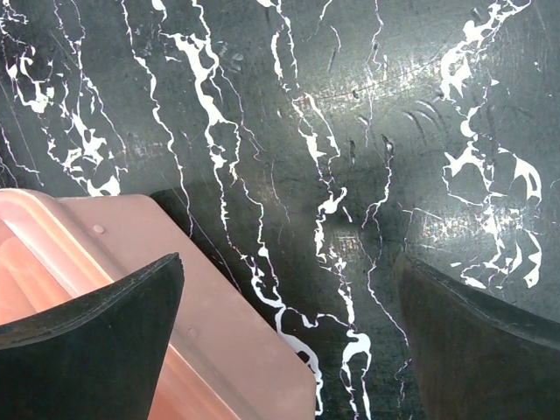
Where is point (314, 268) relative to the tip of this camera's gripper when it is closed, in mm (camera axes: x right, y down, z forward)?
(21, 19, 107)

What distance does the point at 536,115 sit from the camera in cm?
20.7

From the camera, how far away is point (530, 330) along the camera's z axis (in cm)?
7.4

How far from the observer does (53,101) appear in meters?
0.28

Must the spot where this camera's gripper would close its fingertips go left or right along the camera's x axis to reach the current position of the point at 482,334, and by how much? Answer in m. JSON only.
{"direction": "right", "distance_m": 0.041}

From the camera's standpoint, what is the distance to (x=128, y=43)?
10.15 inches

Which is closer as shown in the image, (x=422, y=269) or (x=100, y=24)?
(x=422, y=269)

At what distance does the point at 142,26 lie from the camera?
0.25m

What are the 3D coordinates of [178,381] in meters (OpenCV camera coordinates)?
(-0.046, 0.079, 0.175)

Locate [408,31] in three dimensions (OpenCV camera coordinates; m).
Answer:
(0.074, -0.102, 0.215)

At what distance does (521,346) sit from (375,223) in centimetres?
17.7

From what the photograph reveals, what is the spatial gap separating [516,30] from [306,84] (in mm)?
119

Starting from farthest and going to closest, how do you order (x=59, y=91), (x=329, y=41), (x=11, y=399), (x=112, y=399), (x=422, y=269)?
(x=59, y=91) → (x=329, y=41) → (x=422, y=269) → (x=112, y=399) → (x=11, y=399)

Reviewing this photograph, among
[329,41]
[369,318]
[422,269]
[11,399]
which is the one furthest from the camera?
[369,318]

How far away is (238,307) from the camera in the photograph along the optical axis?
248mm

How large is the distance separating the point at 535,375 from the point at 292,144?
19.8 cm

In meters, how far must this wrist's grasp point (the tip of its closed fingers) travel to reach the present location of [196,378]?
0.07

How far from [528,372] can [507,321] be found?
1.7 cm

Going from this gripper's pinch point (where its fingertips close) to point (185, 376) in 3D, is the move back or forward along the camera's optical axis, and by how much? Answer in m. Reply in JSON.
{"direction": "forward", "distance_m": 0.025}

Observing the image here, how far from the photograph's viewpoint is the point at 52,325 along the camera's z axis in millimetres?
80

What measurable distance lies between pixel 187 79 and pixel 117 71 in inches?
2.07

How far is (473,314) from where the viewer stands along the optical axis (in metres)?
0.09

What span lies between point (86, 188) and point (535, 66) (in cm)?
30.5

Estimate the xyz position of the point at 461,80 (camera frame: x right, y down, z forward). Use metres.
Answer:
(0.104, -0.074, 0.213)

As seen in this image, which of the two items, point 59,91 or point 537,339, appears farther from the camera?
point 59,91

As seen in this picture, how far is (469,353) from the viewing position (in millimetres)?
85
